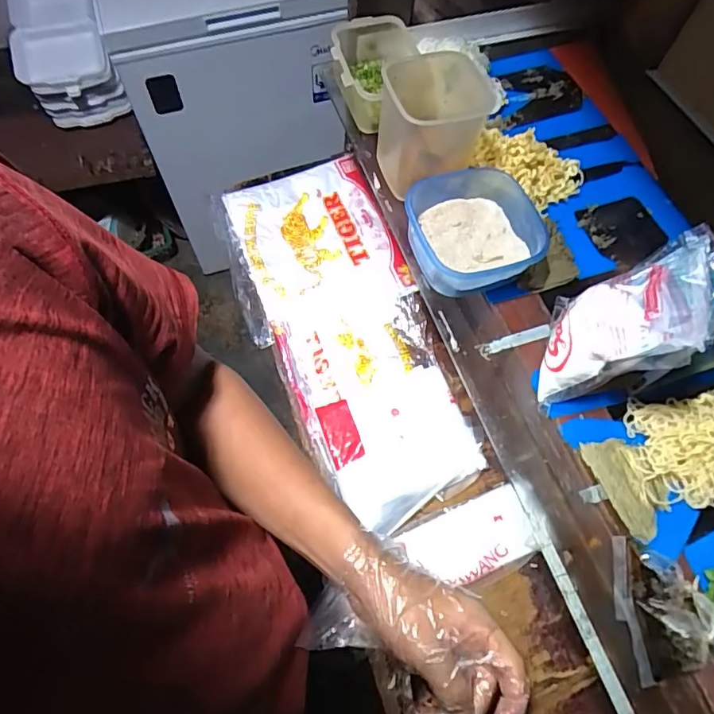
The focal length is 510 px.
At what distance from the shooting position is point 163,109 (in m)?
1.092

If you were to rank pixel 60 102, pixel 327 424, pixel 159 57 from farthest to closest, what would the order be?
1. pixel 60 102
2. pixel 159 57
3. pixel 327 424

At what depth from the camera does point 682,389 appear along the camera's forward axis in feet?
1.620

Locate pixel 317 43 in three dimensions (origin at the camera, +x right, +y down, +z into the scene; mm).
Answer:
(-84, -676, 1080)

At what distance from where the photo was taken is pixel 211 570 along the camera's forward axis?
316mm

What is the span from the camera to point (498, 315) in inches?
20.08

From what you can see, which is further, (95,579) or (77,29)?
(77,29)

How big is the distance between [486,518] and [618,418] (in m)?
0.167

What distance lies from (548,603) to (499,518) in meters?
0.094

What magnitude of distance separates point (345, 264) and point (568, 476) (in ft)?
1.247

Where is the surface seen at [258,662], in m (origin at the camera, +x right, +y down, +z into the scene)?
(-0.063, 0.195, 0.334)

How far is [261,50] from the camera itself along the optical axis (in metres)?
1.095

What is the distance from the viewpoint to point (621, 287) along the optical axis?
1.384ft

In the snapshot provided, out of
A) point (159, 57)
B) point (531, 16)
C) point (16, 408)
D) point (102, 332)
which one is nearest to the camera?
point (16, 408)

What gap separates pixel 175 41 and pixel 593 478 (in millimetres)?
1074

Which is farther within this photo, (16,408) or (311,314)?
(311,314)

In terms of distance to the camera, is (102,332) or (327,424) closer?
(102,332)

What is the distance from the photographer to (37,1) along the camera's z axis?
1.124 meters

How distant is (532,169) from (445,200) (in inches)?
4.17

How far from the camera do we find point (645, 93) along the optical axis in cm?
70.3

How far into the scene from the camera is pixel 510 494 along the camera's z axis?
55.5 centimetres

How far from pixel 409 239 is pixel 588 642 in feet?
1.207

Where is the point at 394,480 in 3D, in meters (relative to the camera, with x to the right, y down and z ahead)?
(0.041, 0.133, 0.560)
